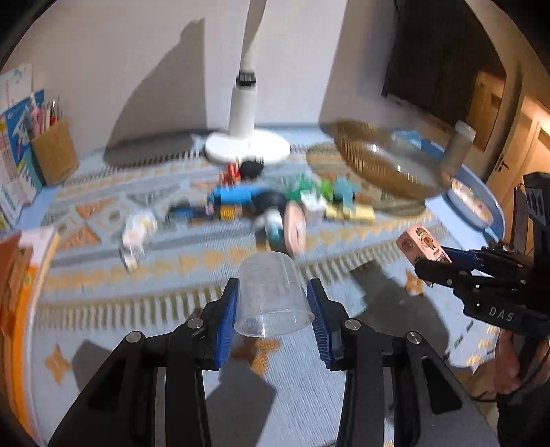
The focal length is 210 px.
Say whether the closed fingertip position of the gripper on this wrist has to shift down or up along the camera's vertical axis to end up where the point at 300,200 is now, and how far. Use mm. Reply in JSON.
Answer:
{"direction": "up", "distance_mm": 68}

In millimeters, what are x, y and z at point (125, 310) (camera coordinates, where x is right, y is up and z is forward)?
(-133, -73, 147)

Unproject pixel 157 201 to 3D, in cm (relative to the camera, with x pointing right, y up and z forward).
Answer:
(-15.4, 3.8, 25.1)

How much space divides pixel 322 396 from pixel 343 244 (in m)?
0.169

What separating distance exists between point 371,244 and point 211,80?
1.350ft

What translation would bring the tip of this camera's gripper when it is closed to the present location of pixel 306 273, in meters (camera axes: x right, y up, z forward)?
(0.034, -0.009, 0.075)

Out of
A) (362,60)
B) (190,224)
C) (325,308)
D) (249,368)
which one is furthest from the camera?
(362,60)

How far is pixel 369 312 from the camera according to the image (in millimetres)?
181

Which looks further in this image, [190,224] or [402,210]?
[402,210]

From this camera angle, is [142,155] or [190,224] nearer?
[190,224]

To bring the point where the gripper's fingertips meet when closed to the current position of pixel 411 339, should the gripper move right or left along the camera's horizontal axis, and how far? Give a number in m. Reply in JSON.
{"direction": "right", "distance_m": 0.053}

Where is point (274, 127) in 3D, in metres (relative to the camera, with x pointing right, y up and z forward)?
(0.005, 0.239, 0.454)

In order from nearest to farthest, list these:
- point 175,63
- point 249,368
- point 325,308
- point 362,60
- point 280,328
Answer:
point 325,308 < point 280,328 < point 249,368 < point 175,63 < point 362,60

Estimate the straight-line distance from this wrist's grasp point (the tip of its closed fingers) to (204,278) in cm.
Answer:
8.5

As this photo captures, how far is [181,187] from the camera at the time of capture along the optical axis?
276mm

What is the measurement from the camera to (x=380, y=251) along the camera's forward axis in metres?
0.240

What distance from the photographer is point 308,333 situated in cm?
16.3

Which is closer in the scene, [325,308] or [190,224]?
[325,308]

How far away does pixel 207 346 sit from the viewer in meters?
0.066

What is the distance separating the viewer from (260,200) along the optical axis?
0.762ft

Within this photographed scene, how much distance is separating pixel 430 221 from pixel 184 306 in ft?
1.318

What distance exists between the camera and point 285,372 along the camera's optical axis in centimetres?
13.7

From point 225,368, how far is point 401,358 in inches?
5.01

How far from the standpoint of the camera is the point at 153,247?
200 mm

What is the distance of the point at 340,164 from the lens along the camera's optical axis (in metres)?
0.392

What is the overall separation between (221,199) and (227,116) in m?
0.262

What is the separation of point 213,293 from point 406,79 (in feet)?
1.860
